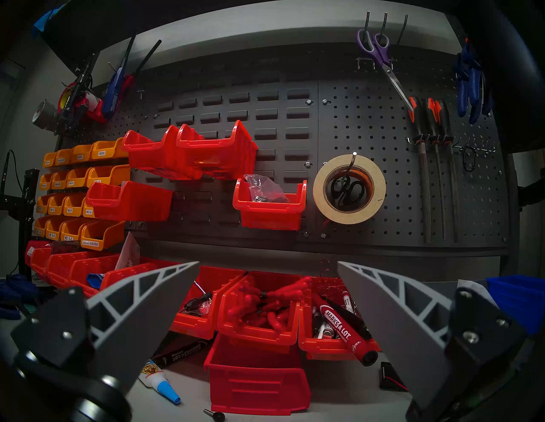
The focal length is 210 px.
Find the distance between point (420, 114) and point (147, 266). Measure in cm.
64.1
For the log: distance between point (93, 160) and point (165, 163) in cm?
32.3
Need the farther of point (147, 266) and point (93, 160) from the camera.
point (93, 160)
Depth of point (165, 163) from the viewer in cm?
35.4
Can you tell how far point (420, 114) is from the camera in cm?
37.8
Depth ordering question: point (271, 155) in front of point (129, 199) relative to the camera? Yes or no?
no
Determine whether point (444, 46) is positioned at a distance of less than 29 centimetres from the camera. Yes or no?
no
